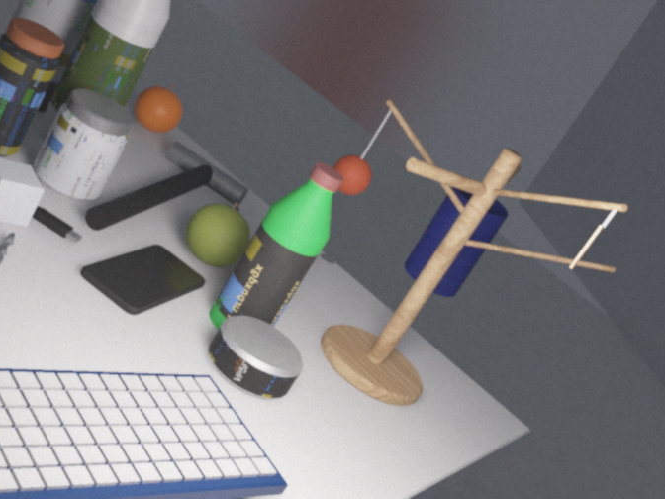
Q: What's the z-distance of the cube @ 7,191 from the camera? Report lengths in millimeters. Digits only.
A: 924
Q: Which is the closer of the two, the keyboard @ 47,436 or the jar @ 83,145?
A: keyboard
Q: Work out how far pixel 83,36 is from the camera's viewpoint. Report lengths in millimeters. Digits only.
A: 1110
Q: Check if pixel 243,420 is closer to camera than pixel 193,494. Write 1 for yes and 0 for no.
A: 0
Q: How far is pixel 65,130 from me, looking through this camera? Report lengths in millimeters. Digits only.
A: 1026
